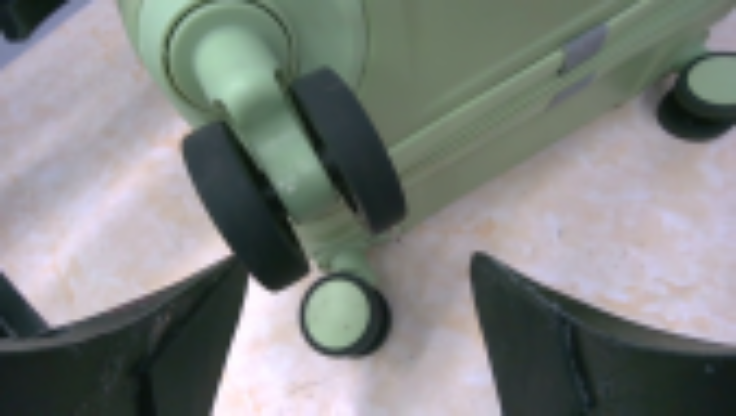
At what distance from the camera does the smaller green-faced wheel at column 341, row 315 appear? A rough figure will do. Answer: Approximately 0.24 metres.
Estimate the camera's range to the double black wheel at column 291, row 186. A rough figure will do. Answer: Approximately 0.10 metres.
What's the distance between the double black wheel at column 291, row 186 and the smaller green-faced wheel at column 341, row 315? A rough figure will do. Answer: Approximately 0.16 metres.
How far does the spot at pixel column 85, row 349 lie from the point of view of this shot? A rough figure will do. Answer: Approximately 0.06 metres.
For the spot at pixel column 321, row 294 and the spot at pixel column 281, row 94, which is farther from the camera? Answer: The spot at pixel column 321, row 294.
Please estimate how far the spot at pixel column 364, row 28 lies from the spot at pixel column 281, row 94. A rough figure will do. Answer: Approximately 0.05 metres.
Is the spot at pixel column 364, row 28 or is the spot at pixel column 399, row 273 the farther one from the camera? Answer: The spot at pixel column 399, row 273.
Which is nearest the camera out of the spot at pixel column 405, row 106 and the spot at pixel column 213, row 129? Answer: The spot at pixel column 213, row 129.
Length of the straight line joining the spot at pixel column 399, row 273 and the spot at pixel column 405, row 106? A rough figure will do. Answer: Approximately 0.16 metres.
